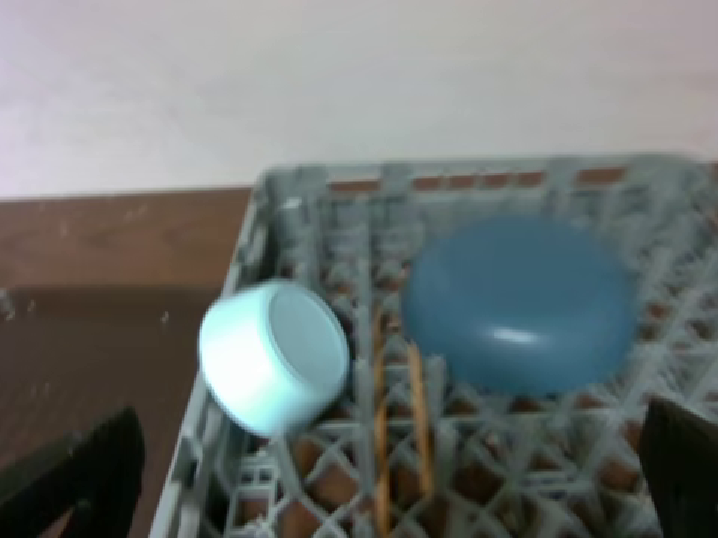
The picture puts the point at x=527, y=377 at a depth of 33.6 centimetres.
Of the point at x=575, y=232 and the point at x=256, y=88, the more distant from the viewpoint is the point at x=256, y=88.
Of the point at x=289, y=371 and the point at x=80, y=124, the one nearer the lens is the point at x=289, y=371.
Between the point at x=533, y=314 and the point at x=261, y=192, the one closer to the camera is the point at x=533, y=314.
